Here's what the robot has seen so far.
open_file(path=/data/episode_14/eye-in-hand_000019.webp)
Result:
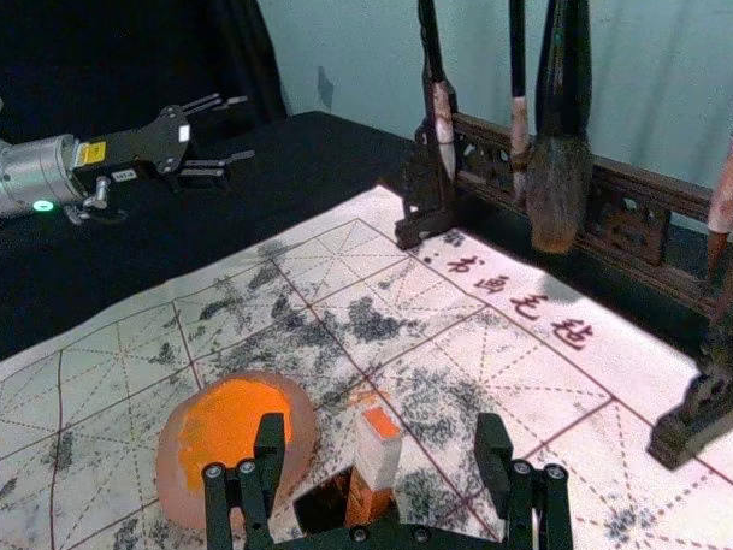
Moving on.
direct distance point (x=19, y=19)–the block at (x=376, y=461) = 36.9 inches
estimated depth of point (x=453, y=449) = 9.7 inches
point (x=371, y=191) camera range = 20.7 inches
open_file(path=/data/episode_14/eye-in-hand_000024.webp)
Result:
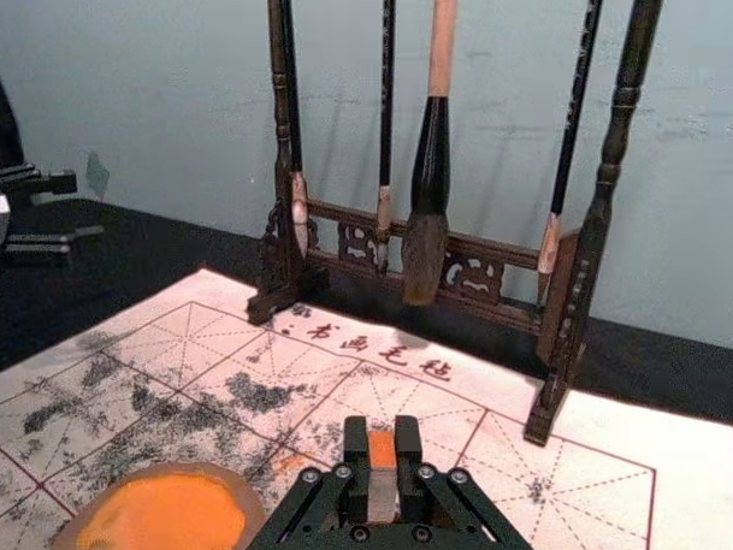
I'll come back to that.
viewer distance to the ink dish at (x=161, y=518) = 9.3 inches
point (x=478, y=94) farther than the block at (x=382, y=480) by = 10.7 inches
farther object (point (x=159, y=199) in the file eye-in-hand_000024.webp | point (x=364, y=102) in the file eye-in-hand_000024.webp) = point (x=159, y=199) in the file eye-in-hand_000024.webp
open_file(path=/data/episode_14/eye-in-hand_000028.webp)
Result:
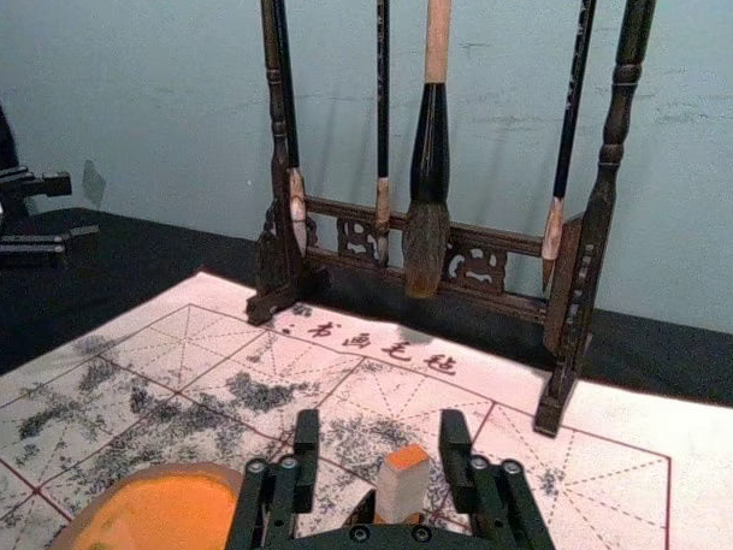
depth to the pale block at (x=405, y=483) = 7.0 inches
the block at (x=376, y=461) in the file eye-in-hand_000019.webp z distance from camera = 7.0 inches
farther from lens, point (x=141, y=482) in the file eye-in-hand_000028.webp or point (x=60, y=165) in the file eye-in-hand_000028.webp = point (x=60, y=165) in the file eye-in-hand_000028.webp
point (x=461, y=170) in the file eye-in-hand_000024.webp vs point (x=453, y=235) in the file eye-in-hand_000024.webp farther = point (x=461, y=170) in the file eye-in-hand_000024.webp
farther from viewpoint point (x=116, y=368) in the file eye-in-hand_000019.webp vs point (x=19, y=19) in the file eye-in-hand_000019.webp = point (x=19, y=19) in the file eye-in-hand_000019.webp
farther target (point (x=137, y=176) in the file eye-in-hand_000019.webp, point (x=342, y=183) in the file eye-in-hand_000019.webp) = point (x=342, y=183) in the file eye-in-hand_000019.webp
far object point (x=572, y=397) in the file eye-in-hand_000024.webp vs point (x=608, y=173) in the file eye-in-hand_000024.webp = point (x=572, y=397) in the file eye-in-hand_000024.webp
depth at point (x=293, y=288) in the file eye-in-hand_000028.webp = 17.4 inches
